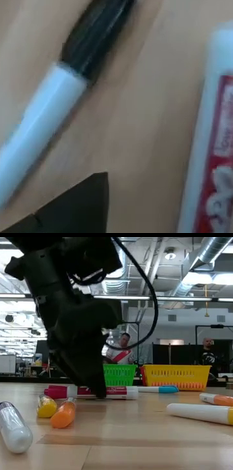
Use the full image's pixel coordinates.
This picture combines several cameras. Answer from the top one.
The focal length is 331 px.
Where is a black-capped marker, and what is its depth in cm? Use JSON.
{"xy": [55, 112], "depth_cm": 9.9}
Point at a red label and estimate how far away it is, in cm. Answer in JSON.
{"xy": [218, 158], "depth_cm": 9.4}
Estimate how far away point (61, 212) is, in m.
0.075
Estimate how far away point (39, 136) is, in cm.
9.9
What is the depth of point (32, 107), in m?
0.098
